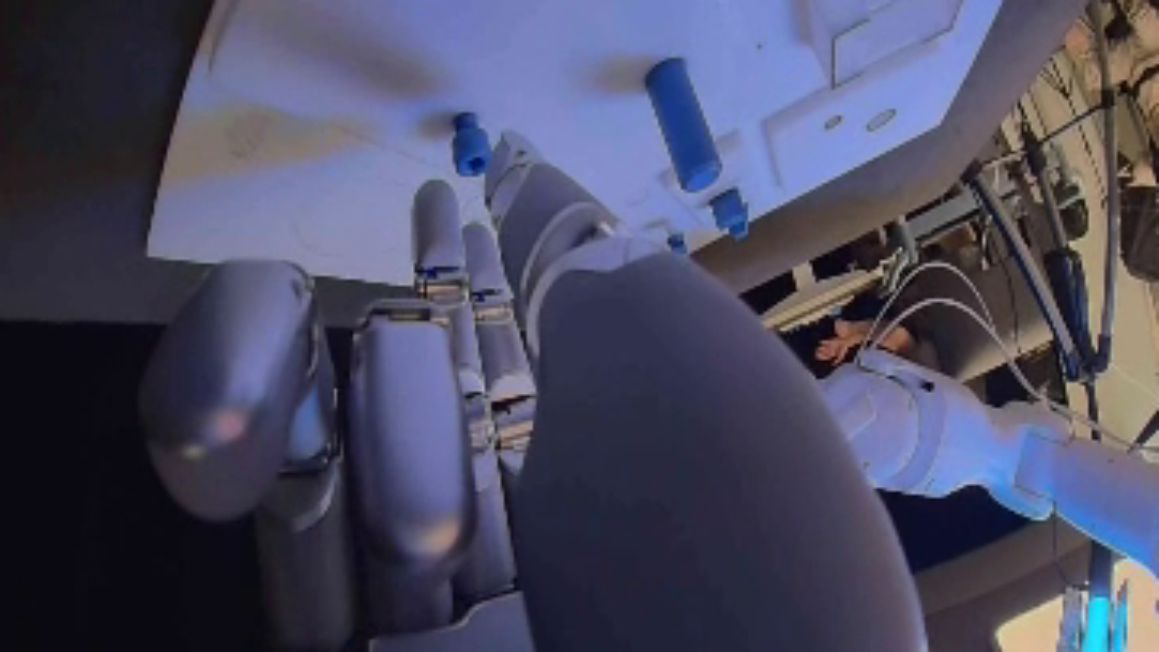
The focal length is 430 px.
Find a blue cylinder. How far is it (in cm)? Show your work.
Pixel: (679, 107)
Edge pixels: (662, 65), (705, 186)
Apparent size = sqrt((705 - 662)**2 + (186 - 65)**2) = 128 px
Physical size ~ 4.1 cm
Distance = focal length * physical size / apparent size = 430 * 4.1 / 128 = 13.8 cm
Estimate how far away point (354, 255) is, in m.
0.22
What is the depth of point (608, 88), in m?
0.17
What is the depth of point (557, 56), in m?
0.15
